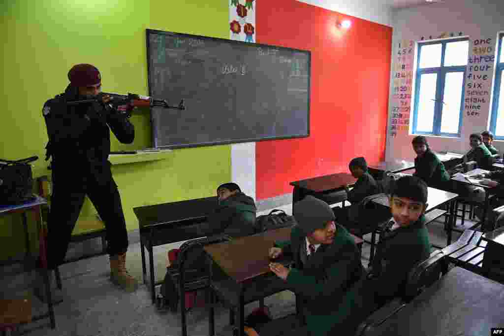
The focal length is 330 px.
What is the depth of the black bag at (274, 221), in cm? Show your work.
Edges: (255, 224), (292, 216)
Actual size: about 24.4 cm
Size in pixels = sqrt((292 - 255)^2 + (224 - 216)^2) = 38 px
Distance = focal length * actual size / size in pixels = 330 * 24.4 / 38 = 211.9 cm
